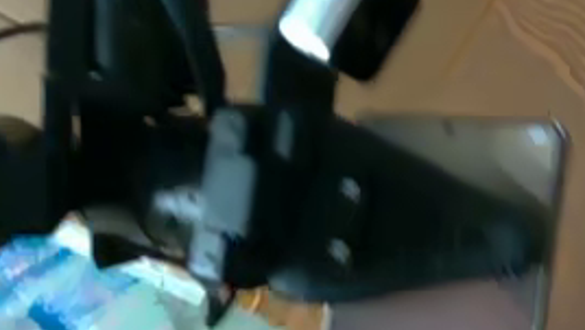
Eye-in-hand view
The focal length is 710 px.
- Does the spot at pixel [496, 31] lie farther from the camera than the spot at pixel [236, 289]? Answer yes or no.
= yes
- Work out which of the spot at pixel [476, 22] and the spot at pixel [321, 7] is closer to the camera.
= spot at pixel [321, 7]
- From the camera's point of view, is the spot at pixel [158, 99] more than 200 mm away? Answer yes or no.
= yes
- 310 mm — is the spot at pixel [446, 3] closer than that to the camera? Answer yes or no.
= no
